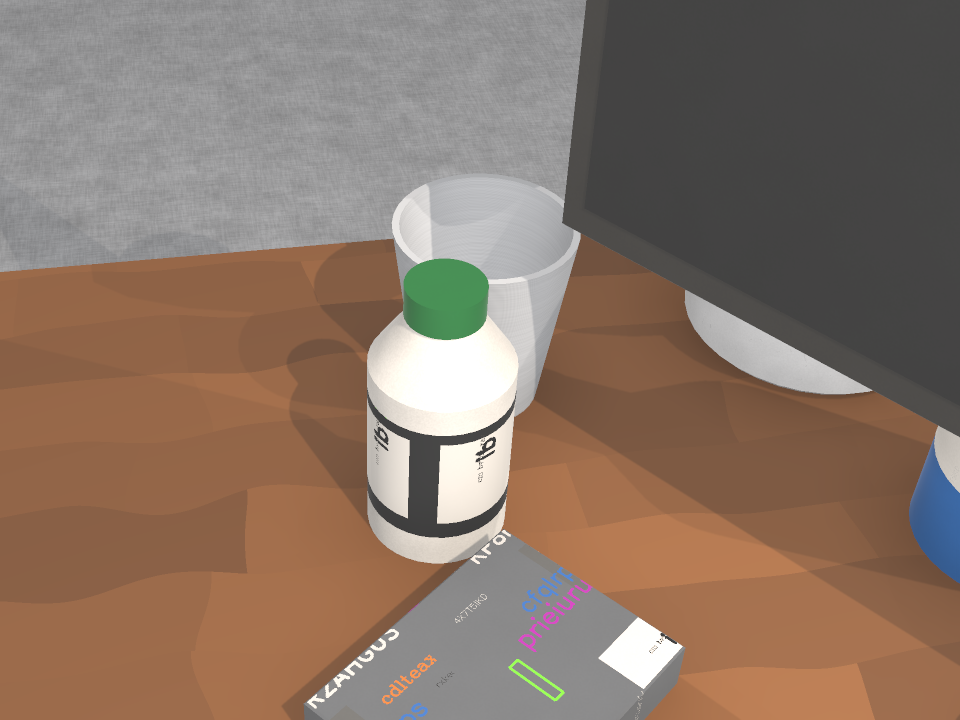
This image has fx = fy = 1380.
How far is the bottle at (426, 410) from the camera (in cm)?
50.7
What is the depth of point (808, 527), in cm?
56.5
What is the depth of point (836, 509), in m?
0.574
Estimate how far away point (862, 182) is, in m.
0.396
